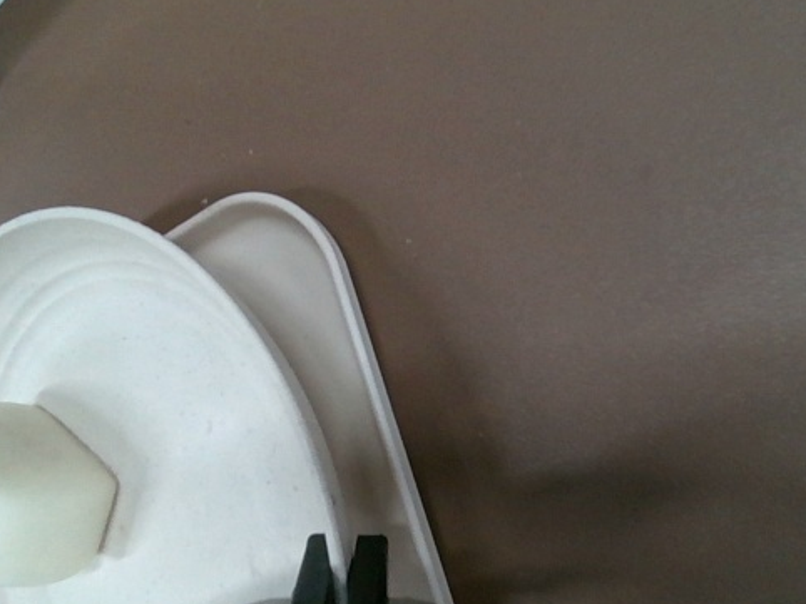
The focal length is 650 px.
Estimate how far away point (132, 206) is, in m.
0.228
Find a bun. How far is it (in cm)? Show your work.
Location: (10, 492)
Opposite edges: (0, 586), (30, 405)
Size in the image = √((30 - 0)² + (586 - 405)²) = 183 px
True size ≈ 5.5 cm
Depth = focal length · true size / size in the image = 650 · 5.5 / 183 = 19.5 cm
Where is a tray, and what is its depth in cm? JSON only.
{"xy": [353, 333], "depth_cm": 17.5}
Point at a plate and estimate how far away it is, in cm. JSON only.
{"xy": [171, 417], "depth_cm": 19.1}
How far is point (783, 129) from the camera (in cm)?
13.4
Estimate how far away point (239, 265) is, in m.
0.197
